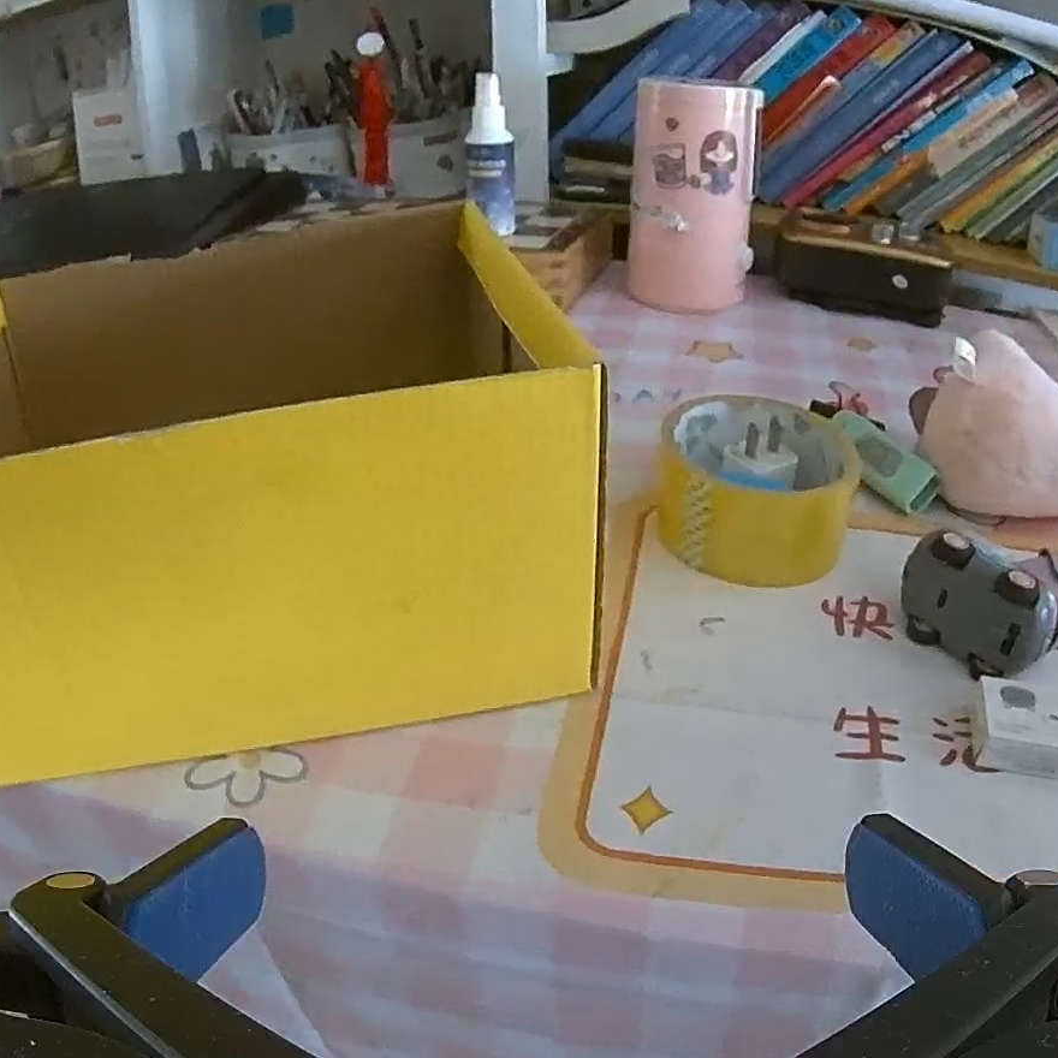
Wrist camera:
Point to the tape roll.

(755, 489)

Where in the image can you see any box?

(219, 548)

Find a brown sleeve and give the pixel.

Can't see any brown sleeve.

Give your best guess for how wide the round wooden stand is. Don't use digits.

Not visible.

